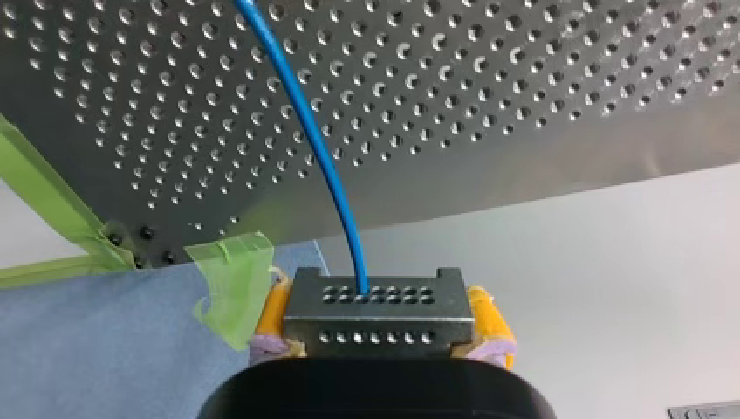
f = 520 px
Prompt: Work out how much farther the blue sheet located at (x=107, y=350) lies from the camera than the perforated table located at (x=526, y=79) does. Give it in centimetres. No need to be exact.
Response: 26 centimetres.

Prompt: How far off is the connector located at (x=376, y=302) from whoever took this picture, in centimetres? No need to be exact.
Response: 12 centimetres.

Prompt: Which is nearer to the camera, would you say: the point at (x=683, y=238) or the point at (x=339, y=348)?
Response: The point at (x=339, y=348).

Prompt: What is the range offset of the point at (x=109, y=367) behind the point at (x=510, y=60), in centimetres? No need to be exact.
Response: 28 centimetres.

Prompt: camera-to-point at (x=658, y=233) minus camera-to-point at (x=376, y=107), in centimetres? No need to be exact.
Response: 13 centimetres.

